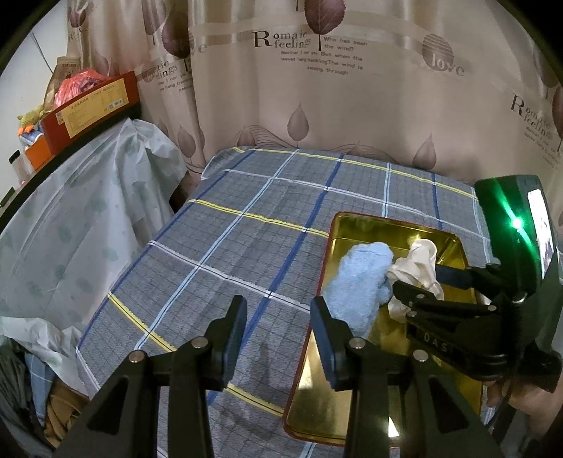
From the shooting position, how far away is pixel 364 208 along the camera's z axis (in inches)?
12.58

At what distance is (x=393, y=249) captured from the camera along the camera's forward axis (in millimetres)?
257

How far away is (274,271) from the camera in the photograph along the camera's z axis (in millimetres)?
257

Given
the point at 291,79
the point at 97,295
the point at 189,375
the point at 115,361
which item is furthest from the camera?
the point at 97,295

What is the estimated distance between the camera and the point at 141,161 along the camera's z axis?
22.81 inches

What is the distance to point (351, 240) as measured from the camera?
0.891 feet

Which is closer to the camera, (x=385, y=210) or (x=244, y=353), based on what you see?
(x=244, y=353)

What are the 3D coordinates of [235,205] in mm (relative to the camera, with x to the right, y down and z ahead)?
(-71, -63, 353)

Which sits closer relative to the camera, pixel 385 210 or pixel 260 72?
pixel 385 210

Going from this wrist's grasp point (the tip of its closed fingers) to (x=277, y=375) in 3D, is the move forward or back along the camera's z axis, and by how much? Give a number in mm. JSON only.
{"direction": "forward", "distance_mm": 45}

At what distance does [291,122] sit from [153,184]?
1.703ft

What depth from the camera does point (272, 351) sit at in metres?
0.192

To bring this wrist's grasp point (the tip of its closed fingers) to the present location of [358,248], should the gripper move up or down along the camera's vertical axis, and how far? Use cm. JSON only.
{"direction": "up", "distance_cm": 2.8}

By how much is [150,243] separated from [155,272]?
6.7 cm

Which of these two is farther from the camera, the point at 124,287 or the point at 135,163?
the point at 135,163

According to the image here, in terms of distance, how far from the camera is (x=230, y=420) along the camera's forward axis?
0.145 metres

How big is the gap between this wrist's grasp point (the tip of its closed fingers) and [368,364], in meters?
0.076

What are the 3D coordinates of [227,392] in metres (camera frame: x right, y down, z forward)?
(-0.048, 0.141, 0.165)

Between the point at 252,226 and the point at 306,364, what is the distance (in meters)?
0.204

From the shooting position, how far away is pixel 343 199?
0.336m

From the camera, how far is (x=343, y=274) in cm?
21.8

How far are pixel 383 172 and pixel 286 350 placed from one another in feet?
1.227

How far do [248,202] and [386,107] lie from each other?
32.2 cm

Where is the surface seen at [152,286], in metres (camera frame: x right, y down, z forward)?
(-0.167, 0.059, 0.251)

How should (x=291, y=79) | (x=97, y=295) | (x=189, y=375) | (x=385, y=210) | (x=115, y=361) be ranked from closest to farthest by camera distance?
(x=189, y=375) < (x=115, y=361) < (x=385, y=210) < (x=291, y=79) < (x=97, y=295)

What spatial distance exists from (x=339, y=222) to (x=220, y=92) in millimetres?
390

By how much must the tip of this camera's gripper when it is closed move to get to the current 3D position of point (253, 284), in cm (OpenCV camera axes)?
(-2.8, 1.3, 11.7)
